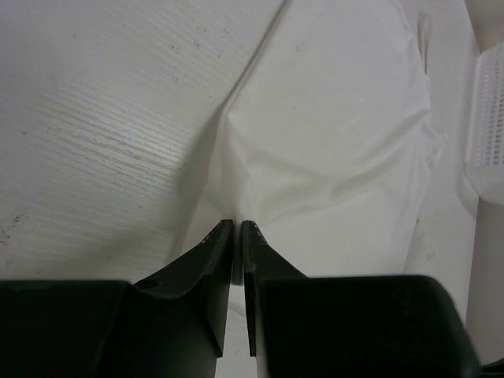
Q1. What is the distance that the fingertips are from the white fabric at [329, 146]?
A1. about 14.7 centimetres

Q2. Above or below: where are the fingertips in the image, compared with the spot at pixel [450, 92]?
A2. below

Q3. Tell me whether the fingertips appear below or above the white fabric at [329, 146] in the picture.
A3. below

